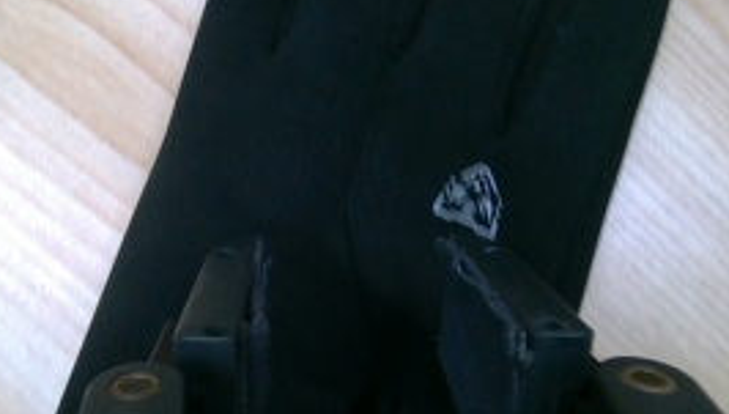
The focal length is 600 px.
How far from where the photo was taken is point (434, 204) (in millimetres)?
122

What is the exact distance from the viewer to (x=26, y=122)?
0.443ft

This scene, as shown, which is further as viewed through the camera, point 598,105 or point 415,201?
point 598,105

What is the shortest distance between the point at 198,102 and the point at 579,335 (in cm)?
9.9

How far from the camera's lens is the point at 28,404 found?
12.7cm

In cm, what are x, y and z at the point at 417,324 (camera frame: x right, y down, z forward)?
(1.0, 2.3, 11.7)

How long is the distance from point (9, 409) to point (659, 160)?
0.532 ft

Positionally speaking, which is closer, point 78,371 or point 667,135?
point 78,371

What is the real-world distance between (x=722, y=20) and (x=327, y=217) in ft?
0.355

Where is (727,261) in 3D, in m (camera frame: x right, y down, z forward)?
(0.084, 0.013, 0.146)

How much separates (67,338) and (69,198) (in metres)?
0.033

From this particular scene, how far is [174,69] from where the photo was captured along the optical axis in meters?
0.140

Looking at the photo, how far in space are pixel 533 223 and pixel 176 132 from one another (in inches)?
3.17

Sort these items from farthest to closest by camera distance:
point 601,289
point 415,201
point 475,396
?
point 601,289
point 415,201
point 475,396

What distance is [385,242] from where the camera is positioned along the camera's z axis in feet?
0.391

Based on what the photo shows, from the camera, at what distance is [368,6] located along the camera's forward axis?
0.128m

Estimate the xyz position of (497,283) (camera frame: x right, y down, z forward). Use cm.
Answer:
(1.8, 1.1, 8.4)

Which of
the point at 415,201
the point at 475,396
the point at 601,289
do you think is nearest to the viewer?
the point at 475,396

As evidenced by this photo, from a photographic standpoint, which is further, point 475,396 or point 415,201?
point 415,201

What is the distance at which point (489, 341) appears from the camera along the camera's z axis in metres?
0.080

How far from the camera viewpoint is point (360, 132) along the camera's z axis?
123 mm

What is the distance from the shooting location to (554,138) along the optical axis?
13.1 cm

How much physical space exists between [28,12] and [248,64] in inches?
2.19
